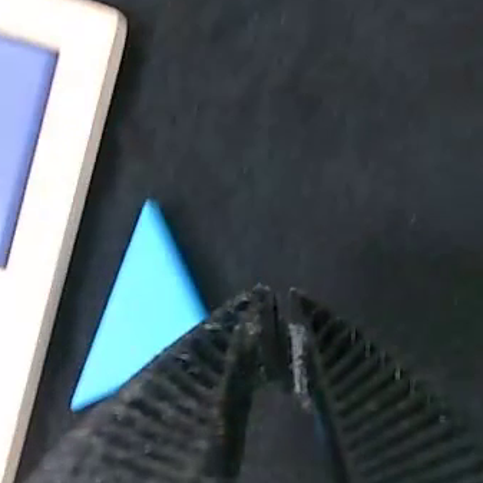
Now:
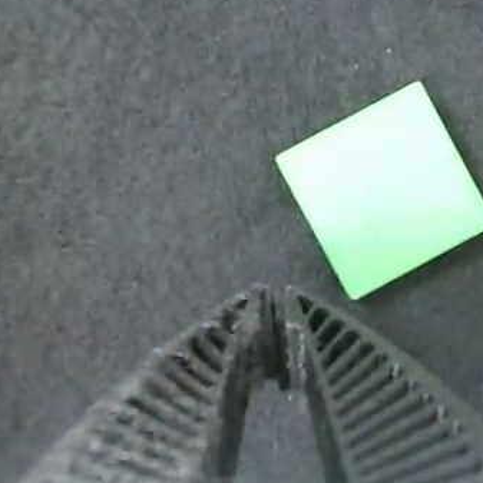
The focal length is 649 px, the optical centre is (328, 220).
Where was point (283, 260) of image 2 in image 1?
out of view
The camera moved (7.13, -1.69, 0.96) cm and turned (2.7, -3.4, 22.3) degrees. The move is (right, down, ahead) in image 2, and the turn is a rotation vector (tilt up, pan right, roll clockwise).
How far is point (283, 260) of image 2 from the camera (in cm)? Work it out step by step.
Match in image 1: out of view, so can't triangulate
Depth by eye ≈ 14.6 cm
